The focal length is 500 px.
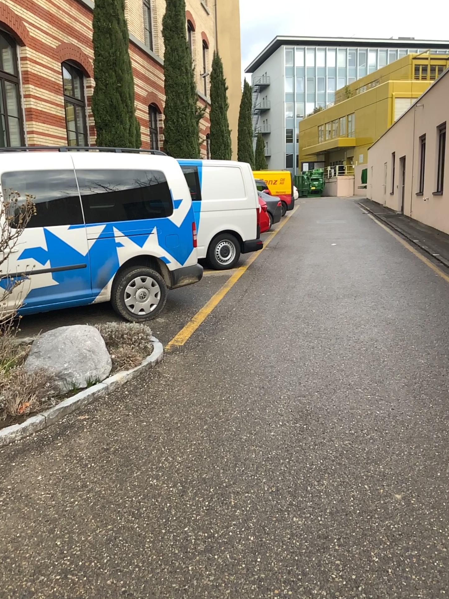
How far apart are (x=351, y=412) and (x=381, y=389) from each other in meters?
0.50

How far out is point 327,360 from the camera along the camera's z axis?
4290 millimetres

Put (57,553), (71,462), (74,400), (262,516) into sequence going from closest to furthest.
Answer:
(57,553)
(262,516)
(71,462)
(74,400)

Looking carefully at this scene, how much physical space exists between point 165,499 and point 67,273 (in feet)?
10.0

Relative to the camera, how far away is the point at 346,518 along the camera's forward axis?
2.34 metres

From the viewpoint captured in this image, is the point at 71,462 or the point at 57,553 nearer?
the point at 57,553

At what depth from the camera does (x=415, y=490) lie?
8.32ft

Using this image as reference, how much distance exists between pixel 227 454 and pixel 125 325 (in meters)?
2.15

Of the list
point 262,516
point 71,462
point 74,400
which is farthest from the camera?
point 74,400

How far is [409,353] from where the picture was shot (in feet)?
14.6

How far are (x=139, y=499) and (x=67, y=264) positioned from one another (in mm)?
2961

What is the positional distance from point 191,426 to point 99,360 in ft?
3.13

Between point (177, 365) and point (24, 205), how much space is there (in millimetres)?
1742

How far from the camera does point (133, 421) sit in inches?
129

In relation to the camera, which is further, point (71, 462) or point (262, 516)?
point (71, 462)

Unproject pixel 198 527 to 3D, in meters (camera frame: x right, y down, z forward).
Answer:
(-0.12, 1.04, 2.29)

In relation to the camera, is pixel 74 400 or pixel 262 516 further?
pixel 74 400

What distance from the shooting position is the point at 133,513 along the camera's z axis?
2385 mm

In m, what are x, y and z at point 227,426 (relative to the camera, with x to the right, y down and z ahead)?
(0.02, 0.82, 3.22)

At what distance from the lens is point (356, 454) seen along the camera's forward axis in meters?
2.86

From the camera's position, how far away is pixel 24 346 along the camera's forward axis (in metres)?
3.74

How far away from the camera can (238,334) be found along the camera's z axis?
16.3 feet

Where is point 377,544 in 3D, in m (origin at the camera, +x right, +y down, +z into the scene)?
(0.66, 1.06, 2.18)
